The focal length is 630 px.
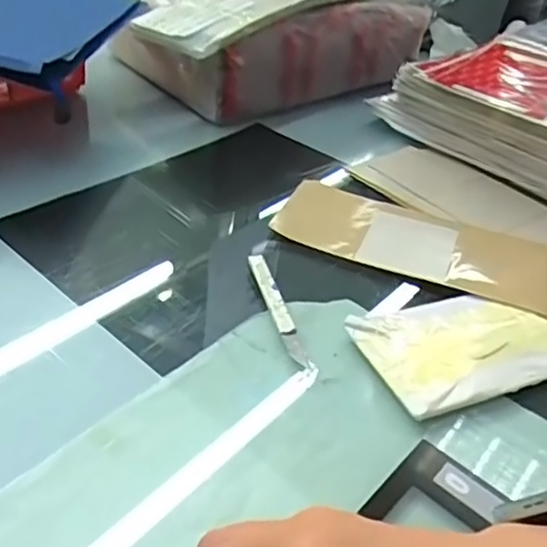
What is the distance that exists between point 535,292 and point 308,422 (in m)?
0.227

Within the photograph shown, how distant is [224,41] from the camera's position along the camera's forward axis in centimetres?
55.4

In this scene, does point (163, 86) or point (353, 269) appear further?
point (163, 86)

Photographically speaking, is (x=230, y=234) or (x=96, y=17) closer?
(x=96, y=17)

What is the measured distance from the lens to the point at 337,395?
1.188 ft

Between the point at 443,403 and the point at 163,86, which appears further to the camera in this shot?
the point at 163,86

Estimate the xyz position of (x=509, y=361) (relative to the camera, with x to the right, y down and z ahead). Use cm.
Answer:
(14.4, 5.3, 38.6)

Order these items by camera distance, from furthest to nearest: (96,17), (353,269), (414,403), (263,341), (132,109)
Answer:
(132,109) → (96,17) → (353,269) → (263,341) → (414,403)

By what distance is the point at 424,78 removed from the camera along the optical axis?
581 millimetres

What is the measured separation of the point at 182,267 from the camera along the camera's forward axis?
1.629 metres

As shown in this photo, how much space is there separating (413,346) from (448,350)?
2.1 cm

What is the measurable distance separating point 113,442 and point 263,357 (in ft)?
0.331

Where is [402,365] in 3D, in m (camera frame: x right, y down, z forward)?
(0.076, 0.054, 0.373)

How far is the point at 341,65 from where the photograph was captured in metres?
0.703

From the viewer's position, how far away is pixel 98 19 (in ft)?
2.086

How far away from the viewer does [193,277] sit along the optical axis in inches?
63.89

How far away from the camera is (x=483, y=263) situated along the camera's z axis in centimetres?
48.8

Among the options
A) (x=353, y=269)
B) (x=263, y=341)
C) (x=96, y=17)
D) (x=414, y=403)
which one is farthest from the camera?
(x=96, y=17)

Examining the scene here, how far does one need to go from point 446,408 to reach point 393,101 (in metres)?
0.371

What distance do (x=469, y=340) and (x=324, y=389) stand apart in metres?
0.101

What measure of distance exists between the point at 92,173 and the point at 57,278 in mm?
211

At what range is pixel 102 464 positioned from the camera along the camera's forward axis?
31.3cm

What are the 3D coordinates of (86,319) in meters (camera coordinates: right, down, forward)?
(-0.437, 0.107, 1.472)
